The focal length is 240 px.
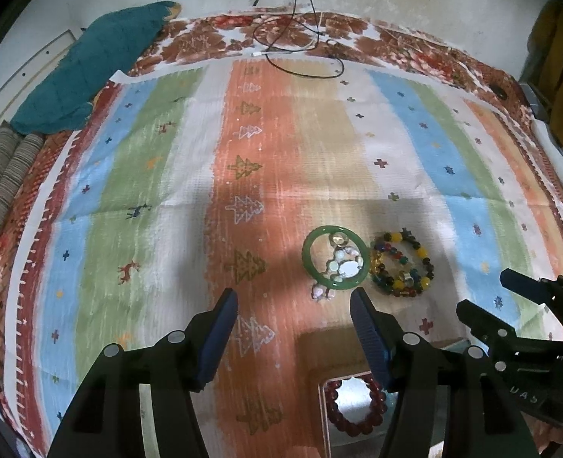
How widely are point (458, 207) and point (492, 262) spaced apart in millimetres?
103

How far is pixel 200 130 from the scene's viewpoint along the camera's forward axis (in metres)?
0.32

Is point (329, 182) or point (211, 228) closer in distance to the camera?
point (211, 228)

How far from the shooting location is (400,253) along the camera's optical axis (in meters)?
0.25

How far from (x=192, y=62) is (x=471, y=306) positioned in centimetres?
67.2

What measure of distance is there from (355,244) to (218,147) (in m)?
0.22

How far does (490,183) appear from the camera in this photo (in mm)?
315

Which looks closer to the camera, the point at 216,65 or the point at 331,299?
the point at 331,299

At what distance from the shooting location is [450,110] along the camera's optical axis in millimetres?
425

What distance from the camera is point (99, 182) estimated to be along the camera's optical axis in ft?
0.92

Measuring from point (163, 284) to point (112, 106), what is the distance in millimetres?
457

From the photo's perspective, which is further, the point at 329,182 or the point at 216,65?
the point at 216,65

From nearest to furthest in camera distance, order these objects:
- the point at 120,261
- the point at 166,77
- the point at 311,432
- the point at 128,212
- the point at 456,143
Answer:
the point at 311,432
the point at 120,261
the point at 128,212
the point at 456,143
the point at 166,77

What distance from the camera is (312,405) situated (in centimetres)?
16.8

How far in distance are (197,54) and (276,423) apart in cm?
73.6

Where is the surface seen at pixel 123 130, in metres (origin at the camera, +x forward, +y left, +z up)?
(0.333, 0.291, 0.180)

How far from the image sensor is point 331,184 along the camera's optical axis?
0.28 meters

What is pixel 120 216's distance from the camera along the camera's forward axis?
25.3 cm

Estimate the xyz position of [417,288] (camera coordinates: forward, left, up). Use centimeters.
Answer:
(22.6, -15.2, -6.6)

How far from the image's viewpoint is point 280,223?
25.7cm

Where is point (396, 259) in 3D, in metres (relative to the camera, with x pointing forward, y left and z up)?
(0.243, -0.131, -0.034)

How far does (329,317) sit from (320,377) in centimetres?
6.0

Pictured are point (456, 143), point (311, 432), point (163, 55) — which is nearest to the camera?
point (311, 432)
